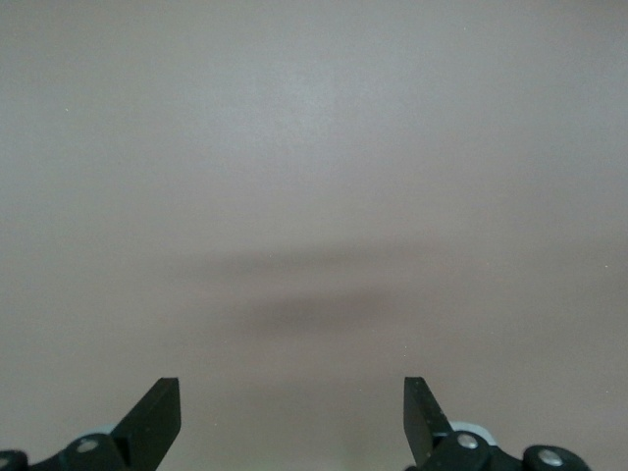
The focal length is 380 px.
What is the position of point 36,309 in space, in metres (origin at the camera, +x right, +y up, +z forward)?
(-0.436, -0.109, 0.586)

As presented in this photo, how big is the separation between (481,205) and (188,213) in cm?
43.6

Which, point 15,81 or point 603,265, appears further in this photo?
point 603,265

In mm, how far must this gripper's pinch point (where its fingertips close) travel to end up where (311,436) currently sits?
544

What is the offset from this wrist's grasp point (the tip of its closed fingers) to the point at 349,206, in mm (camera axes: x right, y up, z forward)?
(59, 111, 400)

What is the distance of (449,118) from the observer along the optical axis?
1.781 feet

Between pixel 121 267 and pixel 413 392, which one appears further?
pixel 121 267

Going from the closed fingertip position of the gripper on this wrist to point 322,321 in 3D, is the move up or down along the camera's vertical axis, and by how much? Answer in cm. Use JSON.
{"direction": "down", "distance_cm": 6.6}

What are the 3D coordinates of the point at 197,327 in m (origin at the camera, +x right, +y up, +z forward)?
(-0.188, -0.138, 0.597)

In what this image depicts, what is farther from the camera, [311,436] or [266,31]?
[311,436]

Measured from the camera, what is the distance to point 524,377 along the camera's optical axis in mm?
624

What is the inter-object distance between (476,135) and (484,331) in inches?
12.03

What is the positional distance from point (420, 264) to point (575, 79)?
0.341m

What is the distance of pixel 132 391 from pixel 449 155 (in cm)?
62.0

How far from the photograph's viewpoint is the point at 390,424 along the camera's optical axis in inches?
25.03

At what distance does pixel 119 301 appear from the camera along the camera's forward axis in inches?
23.09

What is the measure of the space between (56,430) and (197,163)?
50.6 centimetres

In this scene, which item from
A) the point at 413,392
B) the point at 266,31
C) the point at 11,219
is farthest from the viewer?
the point at 11,219

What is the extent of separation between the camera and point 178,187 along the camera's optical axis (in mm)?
555

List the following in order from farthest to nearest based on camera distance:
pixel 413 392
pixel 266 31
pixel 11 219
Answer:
1. pixel 11 219
2. pixel 266 31
3. pixel 413 392

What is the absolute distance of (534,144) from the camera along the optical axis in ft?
1.813

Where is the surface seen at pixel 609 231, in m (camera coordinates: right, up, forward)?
(0.451, 0.013, 0.580)

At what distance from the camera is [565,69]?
1.749ft

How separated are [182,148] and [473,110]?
42.1 centimetres

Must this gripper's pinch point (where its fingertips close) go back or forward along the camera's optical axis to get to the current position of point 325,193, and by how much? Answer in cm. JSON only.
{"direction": "forward", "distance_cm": 39.6}

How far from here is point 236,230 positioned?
0.569 m

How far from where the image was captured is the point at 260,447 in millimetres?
640
